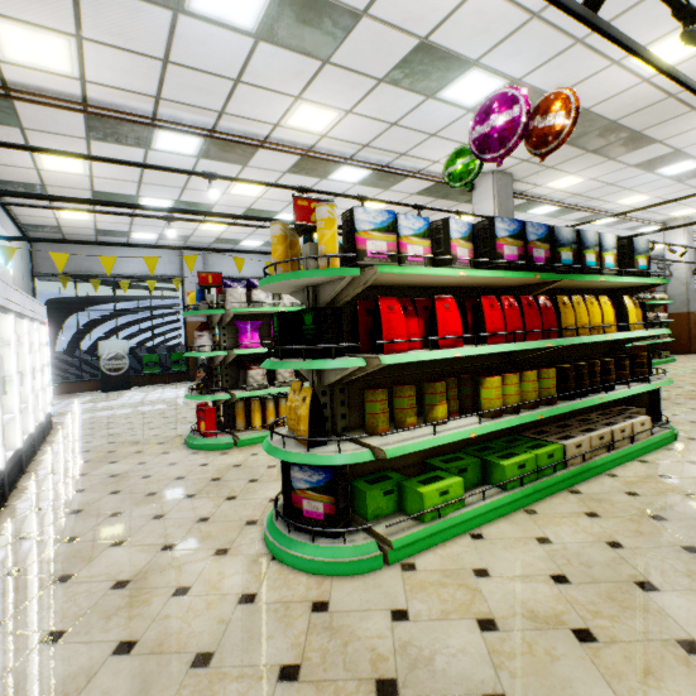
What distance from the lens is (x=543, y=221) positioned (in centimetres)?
1396

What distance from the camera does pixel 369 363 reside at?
107 inches

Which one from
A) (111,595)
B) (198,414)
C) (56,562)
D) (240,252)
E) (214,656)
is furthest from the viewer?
(240,252)

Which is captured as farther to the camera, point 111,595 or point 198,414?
point 198,414

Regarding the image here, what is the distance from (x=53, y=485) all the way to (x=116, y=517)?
1.53 m

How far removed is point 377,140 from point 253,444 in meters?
5.72

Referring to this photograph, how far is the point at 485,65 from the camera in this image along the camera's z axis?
5.30 m

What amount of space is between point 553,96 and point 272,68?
3555mm

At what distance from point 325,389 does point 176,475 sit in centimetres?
265

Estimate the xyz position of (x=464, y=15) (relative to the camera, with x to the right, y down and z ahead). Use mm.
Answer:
(1317, -3757, 4422)

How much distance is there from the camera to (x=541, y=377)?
3644 mm

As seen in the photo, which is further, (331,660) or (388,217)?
(388,217)

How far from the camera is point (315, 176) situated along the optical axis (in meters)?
8.87

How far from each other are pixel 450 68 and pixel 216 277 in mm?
4366

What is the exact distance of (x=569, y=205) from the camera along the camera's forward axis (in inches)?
451

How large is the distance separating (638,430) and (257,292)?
502cm

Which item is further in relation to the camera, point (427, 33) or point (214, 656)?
point (427, 33)

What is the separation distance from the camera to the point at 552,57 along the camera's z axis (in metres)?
5.20

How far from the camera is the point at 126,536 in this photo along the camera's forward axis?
3.28 m

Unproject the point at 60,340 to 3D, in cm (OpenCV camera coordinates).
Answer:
(-3165, -94, 4512)

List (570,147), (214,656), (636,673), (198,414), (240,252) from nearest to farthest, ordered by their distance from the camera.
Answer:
(636,673)
(214,656)
(198,414)
(240,252)
(570,147)

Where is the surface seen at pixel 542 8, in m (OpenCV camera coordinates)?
(2.18, -3.80, 4.36)

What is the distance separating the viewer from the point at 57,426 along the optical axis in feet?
26.2
